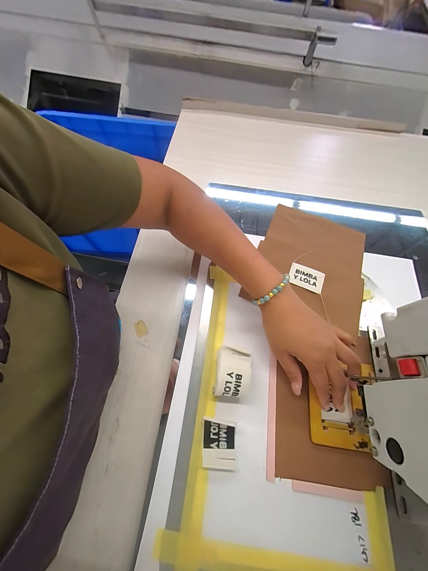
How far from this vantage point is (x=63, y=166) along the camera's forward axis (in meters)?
0.19

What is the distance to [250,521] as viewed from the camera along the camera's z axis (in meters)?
0.23

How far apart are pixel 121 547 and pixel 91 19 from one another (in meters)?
1.39

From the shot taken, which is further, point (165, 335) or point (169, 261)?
point (169, 261)

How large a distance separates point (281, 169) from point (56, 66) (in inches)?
42.41

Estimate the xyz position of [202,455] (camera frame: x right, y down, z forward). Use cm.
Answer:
(-1.5, 20.9, 25.4)

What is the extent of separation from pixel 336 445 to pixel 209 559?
188 millimetres

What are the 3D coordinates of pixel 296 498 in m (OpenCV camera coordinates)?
(0.097, 0.250, 0.243)

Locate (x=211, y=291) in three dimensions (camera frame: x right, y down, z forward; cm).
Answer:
(-0.4, 1.0, 34.9)

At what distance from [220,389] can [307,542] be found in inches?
7.30

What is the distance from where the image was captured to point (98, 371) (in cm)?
20.2

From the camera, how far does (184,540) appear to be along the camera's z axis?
22.3 centimetres

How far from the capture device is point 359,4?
1.28m

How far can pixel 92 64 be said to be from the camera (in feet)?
2.64

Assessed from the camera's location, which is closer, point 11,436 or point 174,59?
point 11,436

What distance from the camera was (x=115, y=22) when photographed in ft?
2.48

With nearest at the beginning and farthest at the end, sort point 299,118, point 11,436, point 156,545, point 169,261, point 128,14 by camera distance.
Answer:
point 11,436 < point 156,545 < point 169,261 < point 299,118 < point 128,14

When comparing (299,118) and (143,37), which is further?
(143,37)

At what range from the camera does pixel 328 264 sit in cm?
36.7

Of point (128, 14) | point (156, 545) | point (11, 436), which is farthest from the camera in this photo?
point (128, 14)

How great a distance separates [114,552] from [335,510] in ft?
0.84

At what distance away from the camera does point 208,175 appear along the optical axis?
499mm
